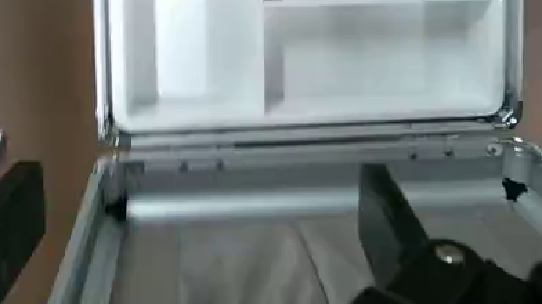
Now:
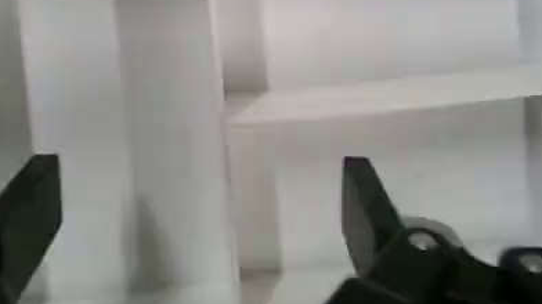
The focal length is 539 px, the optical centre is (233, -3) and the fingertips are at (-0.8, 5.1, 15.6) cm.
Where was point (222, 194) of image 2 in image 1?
[258, 48]
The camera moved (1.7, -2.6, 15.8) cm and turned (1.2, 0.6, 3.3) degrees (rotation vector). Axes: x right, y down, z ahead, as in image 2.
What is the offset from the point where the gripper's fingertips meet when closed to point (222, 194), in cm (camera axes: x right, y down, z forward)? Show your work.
In image 1: (258, 48)
Lens distortion: small
Corrected for the turn = (258, 48) rotated by (-1.2, -0.6, -3.3) degrees = (256, 58)
Shift in y = 58 − 194 = -136 px
Pixels from centre = 58 − (-3) = 61 px
Depth = (focal length × move down − pixels from centre × move ahead) ÷ shift = (539 × (-2.6) − 61 × 15.8) ÷ (-136) = (-1401.4 − 963.8) ÷ (-136) = -2365.2 ÷ (-136) = 17.4 cm
Right of the camera = (x − centre x) × depth ÷ focal length = (222 − 233) × 17.4 ÷ 539 = -0.4 cm
Down from the camera = (y − centre y) × depth ÷ focal length = (194 − (-3)) × 17.4 ÷ 539 = 6.4 cm
From the fingertips = (right, down, depth) − fingertips = (-0.4, 6.4, 17.4) − (-0.8, 5.1, 15.6) = (0.4, 1.3, 1.8) cm
Between the fingers? no
